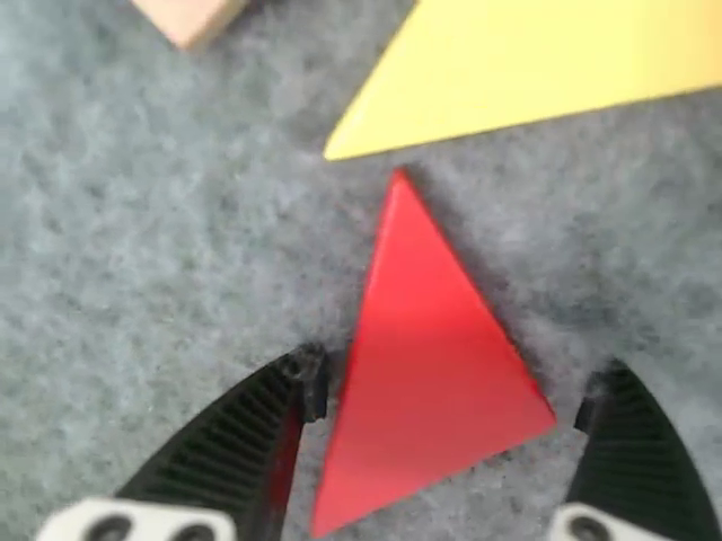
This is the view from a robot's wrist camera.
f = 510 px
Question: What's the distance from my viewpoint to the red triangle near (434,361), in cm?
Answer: 10.9 centimeters

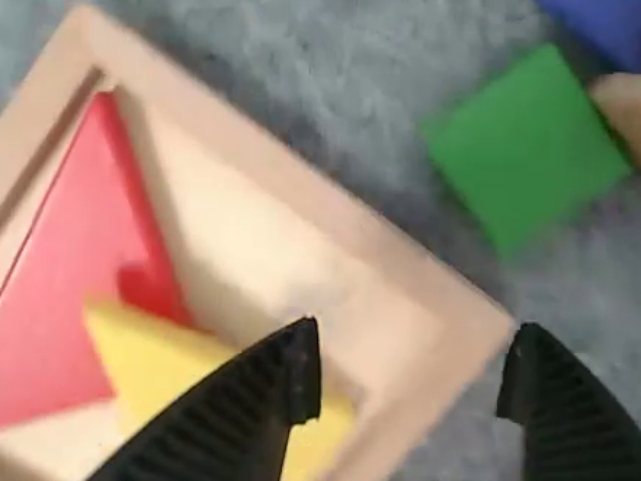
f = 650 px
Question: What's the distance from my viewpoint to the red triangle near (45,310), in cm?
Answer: 15.8 centimeters

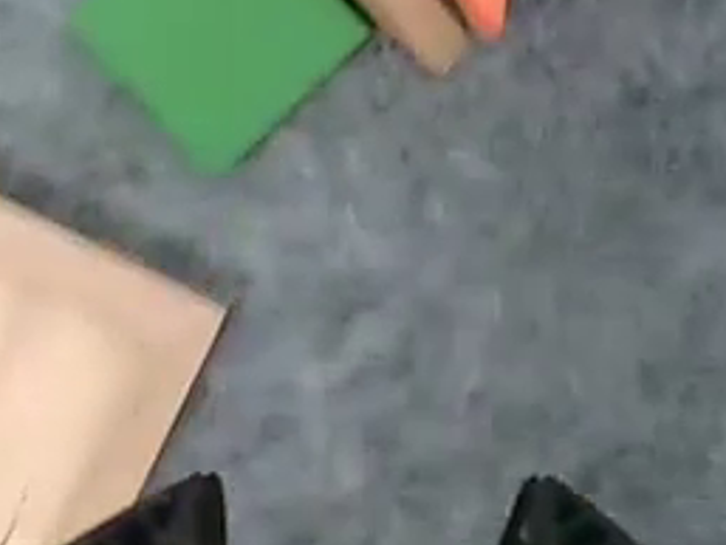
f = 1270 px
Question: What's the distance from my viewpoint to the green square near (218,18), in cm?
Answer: 20.9 centimeters

